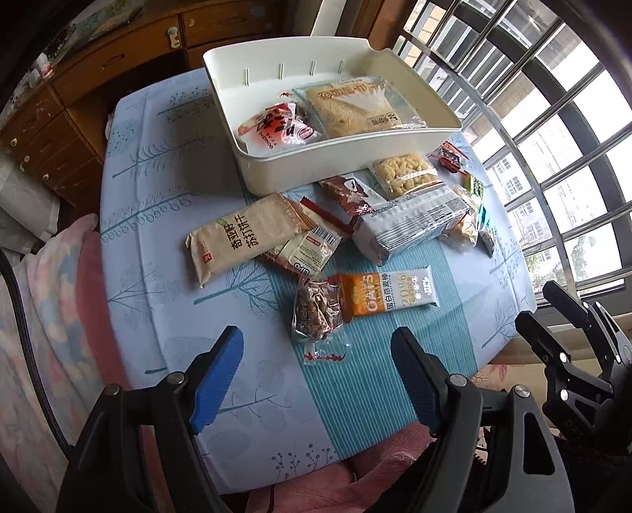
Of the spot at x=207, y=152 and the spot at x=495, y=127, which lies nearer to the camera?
the spot at x=207, y=152
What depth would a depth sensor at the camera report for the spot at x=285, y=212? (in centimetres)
24.5cm
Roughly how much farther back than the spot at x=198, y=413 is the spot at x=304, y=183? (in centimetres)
20.8cm
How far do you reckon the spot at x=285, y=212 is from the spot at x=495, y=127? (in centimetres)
51.5cm
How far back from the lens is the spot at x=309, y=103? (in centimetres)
25.6cm
